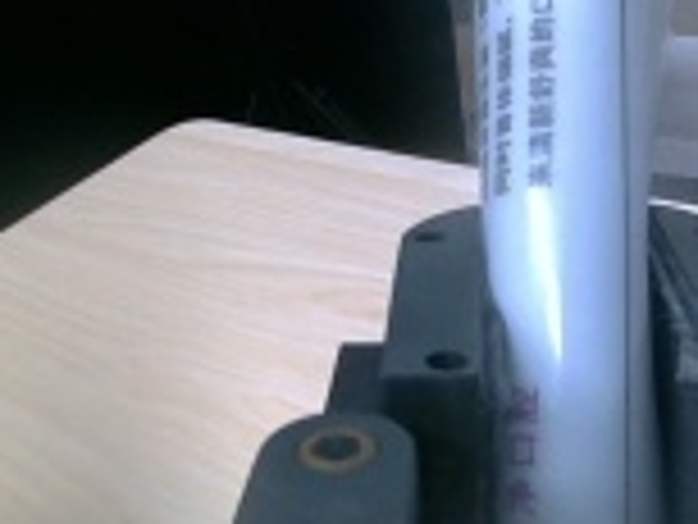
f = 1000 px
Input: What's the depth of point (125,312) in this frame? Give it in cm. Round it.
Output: Somewhere near 47 centimeters.
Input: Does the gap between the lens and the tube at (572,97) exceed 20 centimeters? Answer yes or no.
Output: no
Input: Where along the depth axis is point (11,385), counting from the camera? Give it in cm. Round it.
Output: Approximately 45 centimeters.
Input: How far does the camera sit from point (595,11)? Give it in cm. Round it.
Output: 8 centimeters from the camera.
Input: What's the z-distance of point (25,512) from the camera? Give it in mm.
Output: 379 millimeters or so.
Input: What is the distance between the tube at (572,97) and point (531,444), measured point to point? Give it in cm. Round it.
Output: Just about 3 centimeters.
